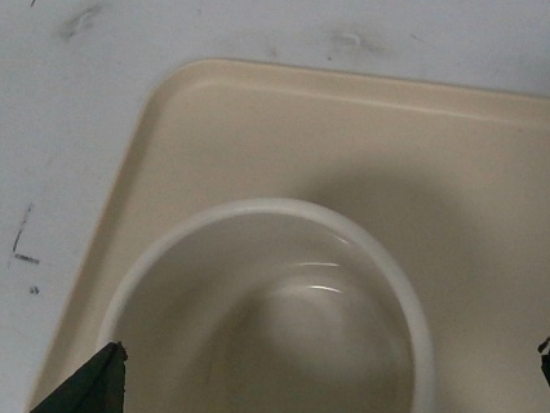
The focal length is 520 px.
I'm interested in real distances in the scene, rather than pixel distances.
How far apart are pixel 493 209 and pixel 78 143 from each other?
0.717 feet

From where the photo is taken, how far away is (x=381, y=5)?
27.8 centimetres

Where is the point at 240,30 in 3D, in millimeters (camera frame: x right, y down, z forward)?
(-19, -99, 294)

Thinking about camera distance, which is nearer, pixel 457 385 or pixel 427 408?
pixel 427 408

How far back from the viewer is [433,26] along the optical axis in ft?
0.88

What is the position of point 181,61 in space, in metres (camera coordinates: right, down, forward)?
(-0.053, -0.082, 0.296)

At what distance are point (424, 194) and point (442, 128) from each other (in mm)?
34

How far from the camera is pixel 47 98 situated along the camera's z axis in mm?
307

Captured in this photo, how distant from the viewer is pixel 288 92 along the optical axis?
26.7cm

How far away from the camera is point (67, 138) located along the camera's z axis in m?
0.29

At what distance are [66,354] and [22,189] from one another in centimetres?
10.2

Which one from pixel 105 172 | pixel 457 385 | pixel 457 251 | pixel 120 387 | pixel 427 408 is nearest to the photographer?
pixel 120 387

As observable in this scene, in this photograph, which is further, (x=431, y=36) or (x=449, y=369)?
(x=431, y=36)

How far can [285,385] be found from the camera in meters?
0.21

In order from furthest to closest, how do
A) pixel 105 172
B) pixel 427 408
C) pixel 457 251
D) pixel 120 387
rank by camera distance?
pixel 105 172, pixel 457 251, pixel 427 408, pixel 120 387

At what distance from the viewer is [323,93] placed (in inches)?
10.29

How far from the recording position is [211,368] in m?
0.21

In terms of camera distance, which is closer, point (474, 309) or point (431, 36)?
point (474, 309)

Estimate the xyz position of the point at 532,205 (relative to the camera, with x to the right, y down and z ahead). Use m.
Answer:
(0.109, 0.000, 0.218)

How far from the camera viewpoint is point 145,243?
0.825 ft

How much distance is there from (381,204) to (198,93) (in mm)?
118

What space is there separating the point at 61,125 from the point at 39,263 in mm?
83

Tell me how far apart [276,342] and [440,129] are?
0.404 ft
